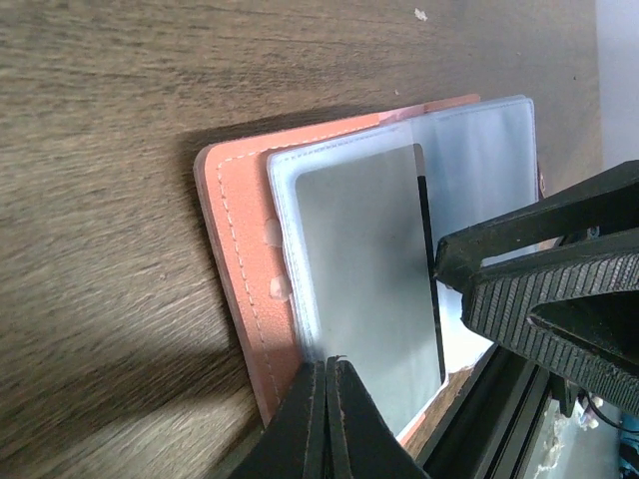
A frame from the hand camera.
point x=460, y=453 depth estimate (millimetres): 189
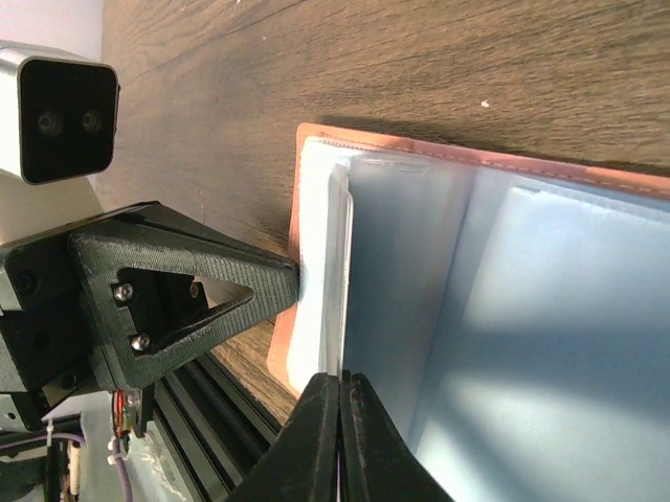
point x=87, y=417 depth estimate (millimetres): 649
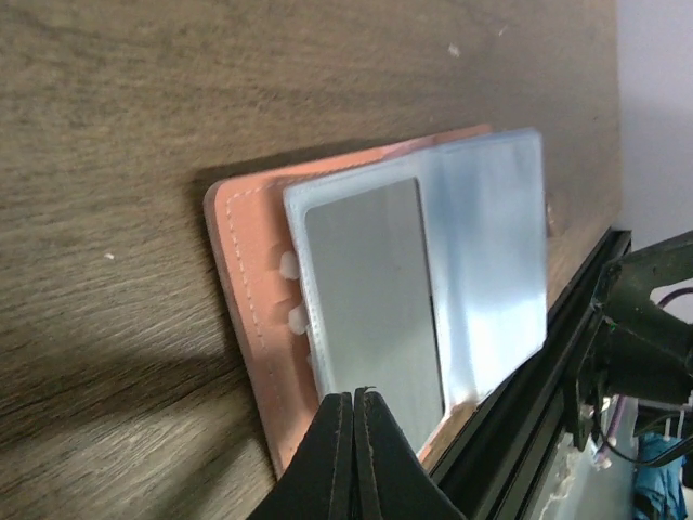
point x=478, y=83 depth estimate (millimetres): 194
